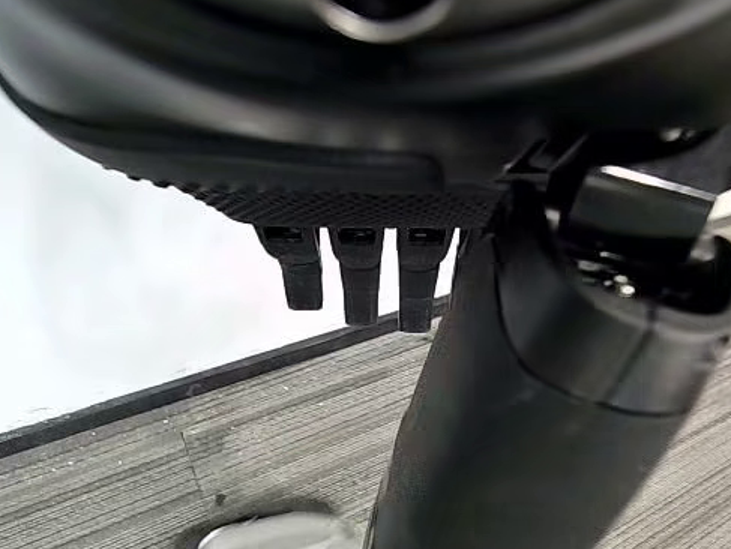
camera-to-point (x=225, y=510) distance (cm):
56
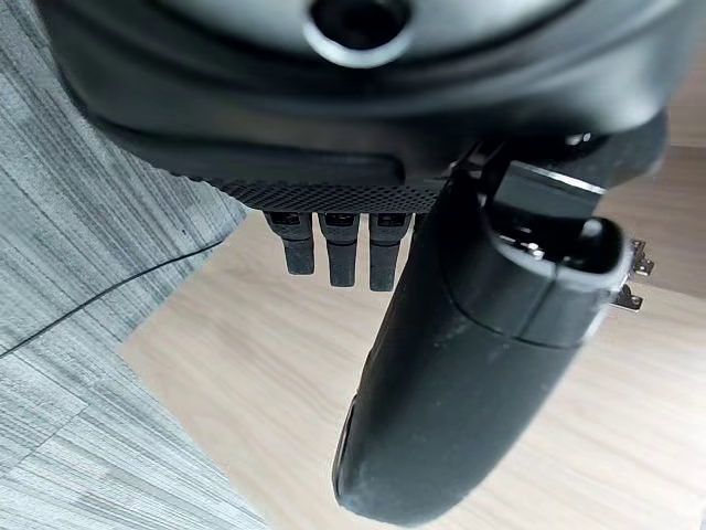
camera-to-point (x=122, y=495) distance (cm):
78
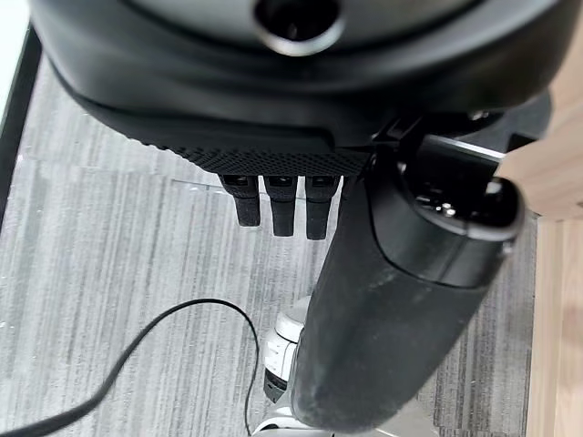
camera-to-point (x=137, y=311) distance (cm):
57
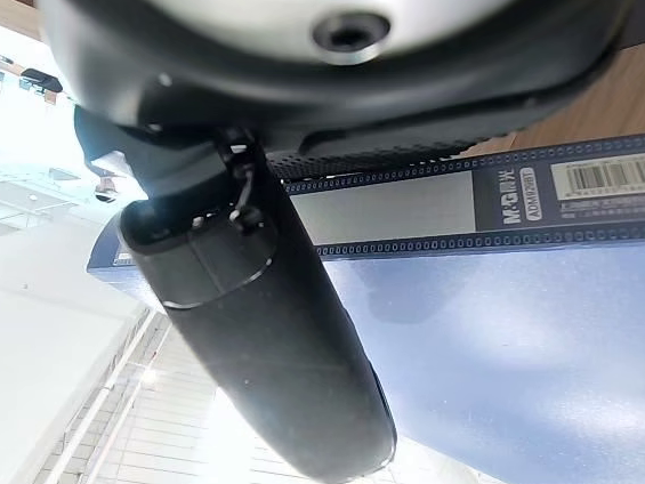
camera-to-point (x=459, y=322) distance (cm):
13
